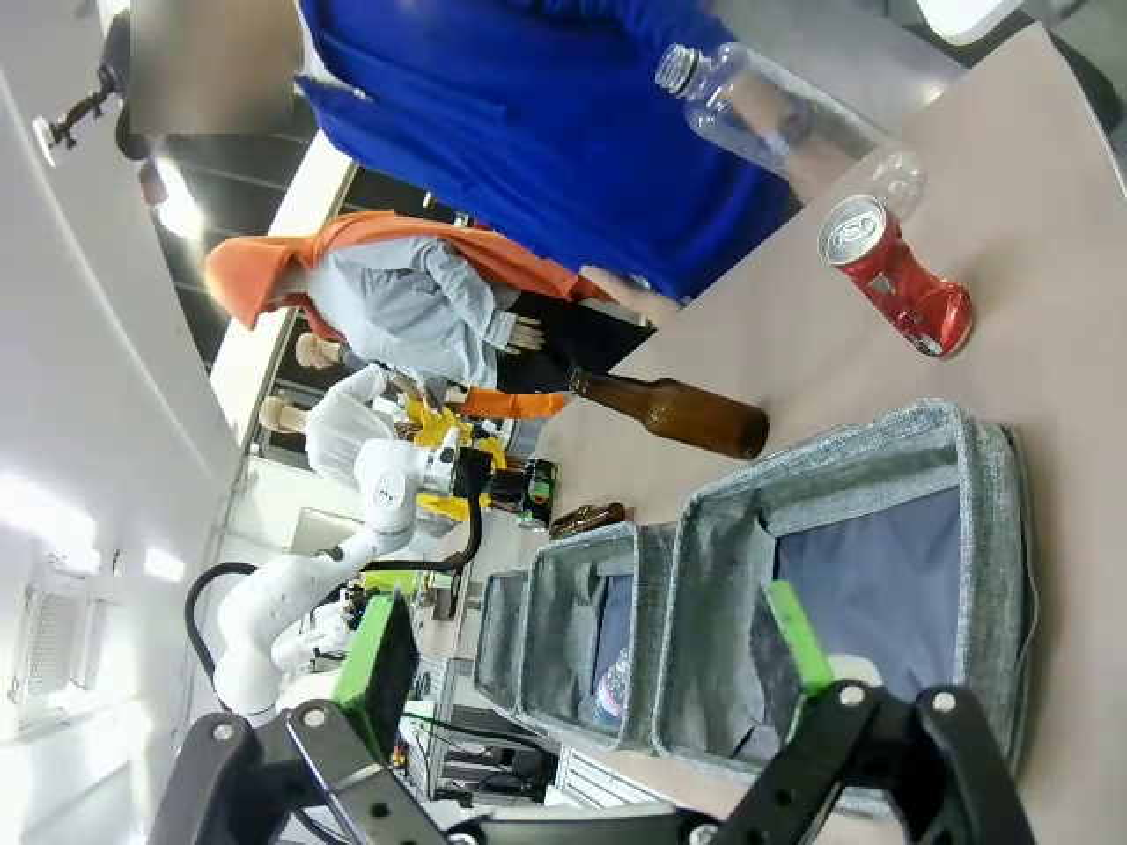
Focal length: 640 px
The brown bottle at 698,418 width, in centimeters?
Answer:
Approximately 5.0 cm.
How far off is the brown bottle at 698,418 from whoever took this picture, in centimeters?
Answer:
The brown bottle at 698,418 sits about 56.4 cm away.
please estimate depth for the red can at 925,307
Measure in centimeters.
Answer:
The depth is 36.7 cm.
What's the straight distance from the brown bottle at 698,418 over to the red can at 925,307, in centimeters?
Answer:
Approximately 23.9 cm.
